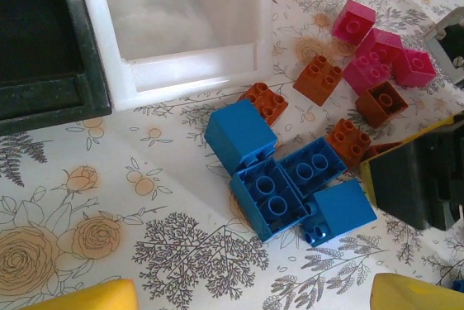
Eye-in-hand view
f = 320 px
<question>Estimate the blue brick located at x=239, y=135's real width, not how big it looks in the image. I need it in cm. A rough figure will do. Number only.</question>
<answer>4</answer>
<question>width check, the brown-orange lego located at x=319, y=78 vs 7 centimeters: is it wider
Answer yes or no.</question>
<answer>No</answer>
<question>Of the two, the brown-orange lego located at x=319, y=78 and the long blue lego located at x=312, y=166, which is closest to the camera?</question>
<answer>long blue lego</answer>
